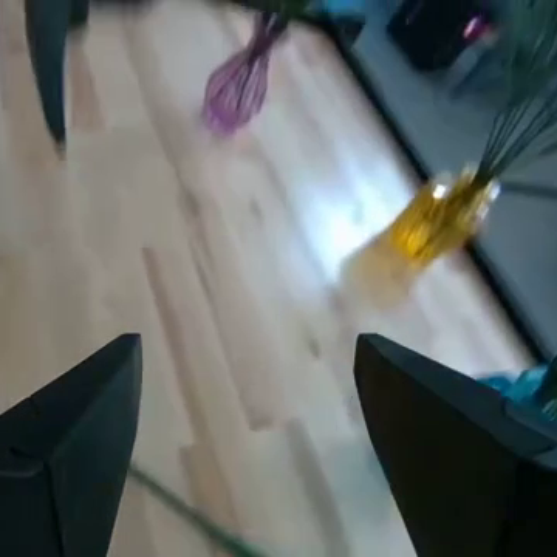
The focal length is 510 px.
### Horizontally speaking, is the yellow vase seen at <438, 223> between the pink-purple vase seen at <239, 79> and the left edge of the image?
No

### If the pink-purple vase seen at <239, 79> were moved to the other side of the yellow vase seen at <438, 223>, which way would it travel in the picture, left or right?
Right

